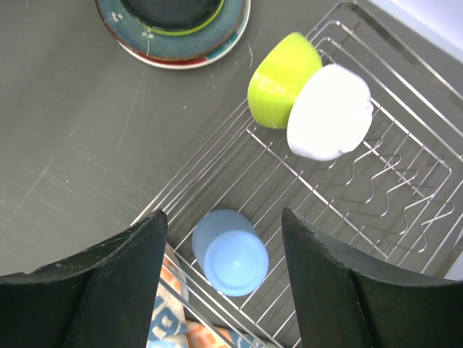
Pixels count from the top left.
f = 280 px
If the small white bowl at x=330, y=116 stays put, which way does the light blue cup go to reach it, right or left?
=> Right.
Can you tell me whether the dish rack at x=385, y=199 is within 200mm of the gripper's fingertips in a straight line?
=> No.
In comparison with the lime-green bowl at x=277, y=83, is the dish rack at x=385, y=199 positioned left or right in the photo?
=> Right.
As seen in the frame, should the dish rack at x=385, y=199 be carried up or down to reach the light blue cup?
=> Down.
